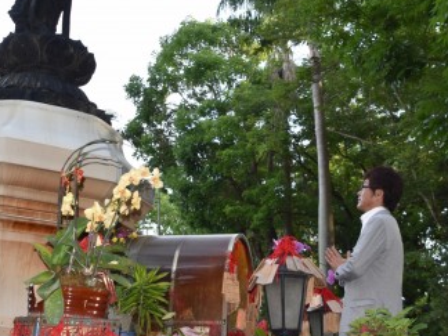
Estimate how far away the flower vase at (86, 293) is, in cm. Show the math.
Edges: (62, 296), (111, 296)
Actual size ≈ 23.6 cm
Apparent size = 111 - 62 = 49 px
Focal length ≈ 830 px
Depth = focal length · actual size / apparent size = 830 · 23.6 / 49 = 399.8 cm
